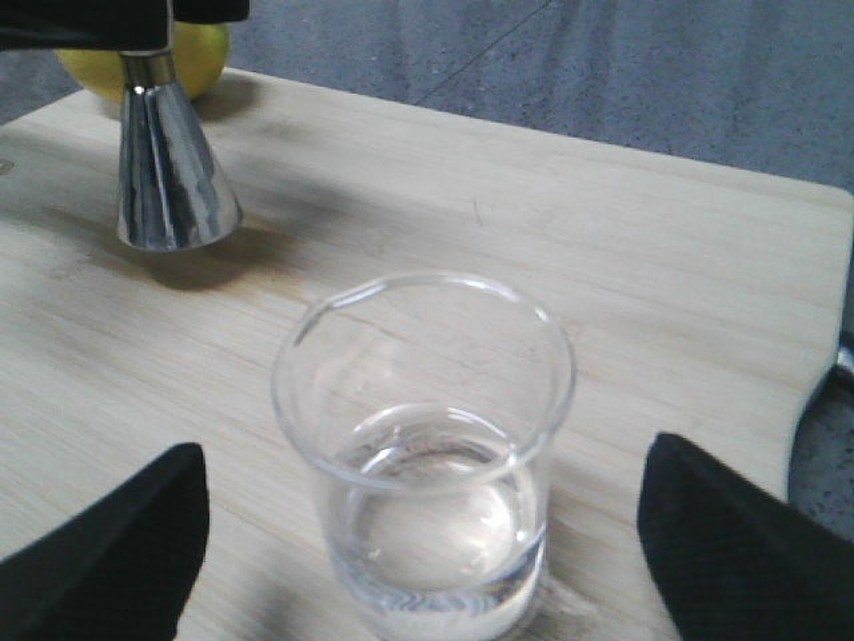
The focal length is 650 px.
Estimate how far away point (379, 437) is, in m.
0.17
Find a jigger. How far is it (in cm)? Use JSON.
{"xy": [176, 196], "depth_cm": 21.1}
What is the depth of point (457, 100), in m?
0.38
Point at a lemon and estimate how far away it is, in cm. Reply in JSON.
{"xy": [200, 46], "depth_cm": 30.6}
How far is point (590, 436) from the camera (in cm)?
16.7
